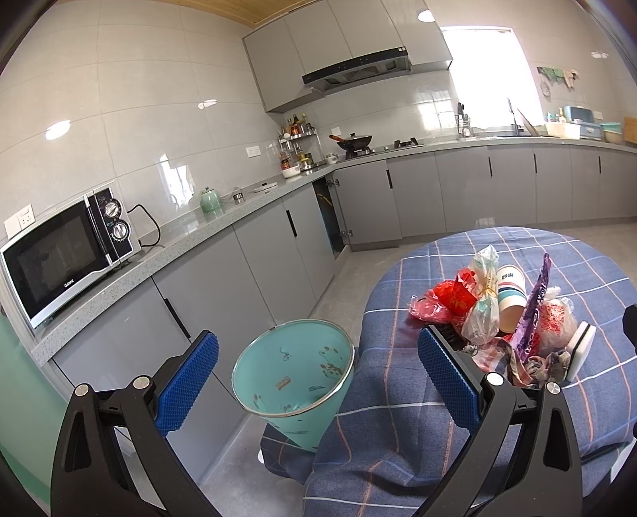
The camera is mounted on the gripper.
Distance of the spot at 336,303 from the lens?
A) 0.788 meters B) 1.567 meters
B)
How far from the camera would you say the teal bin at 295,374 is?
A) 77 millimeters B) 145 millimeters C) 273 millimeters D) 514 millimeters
D)
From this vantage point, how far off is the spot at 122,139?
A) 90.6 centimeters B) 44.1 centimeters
A)
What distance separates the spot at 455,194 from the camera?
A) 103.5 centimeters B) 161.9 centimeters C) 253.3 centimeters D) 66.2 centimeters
B)
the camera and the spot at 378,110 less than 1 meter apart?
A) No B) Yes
A)
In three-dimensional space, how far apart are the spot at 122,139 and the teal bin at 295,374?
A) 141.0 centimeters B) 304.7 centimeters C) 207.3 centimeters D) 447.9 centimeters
A)
